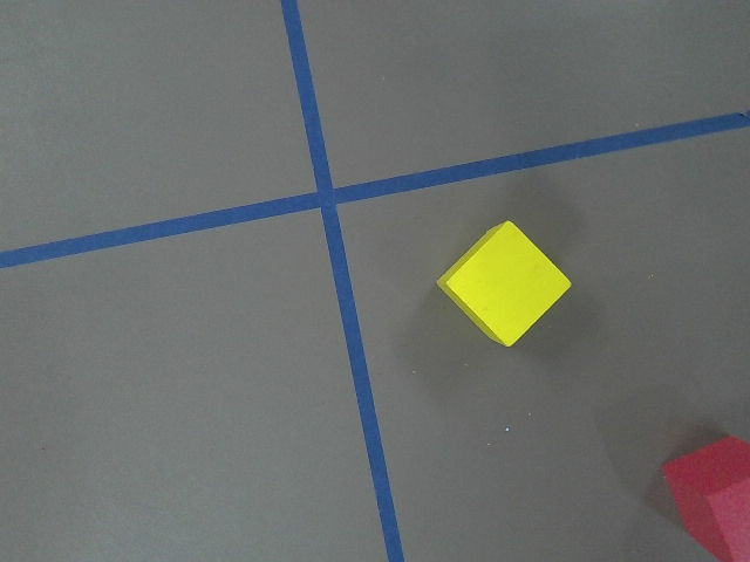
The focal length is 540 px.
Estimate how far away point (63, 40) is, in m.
0.337
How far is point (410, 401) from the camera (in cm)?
34.3
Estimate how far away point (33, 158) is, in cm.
33.8
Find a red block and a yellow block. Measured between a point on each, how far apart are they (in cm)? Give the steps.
Red block: at (709, 479), depth ≈ 31.0 cm
Yellow block: at (504, 281), depth ≈ 29.3 cm
Offset in the image plane ≈ 16.6 cm
Depth offset = 31.0 - 29.3 = 1.7 cm
Total distance = sqrt(offset in the image plane^2 + depth offset^2) = sqrt(16.6^2 + 1.7^2) = 16.7 cm
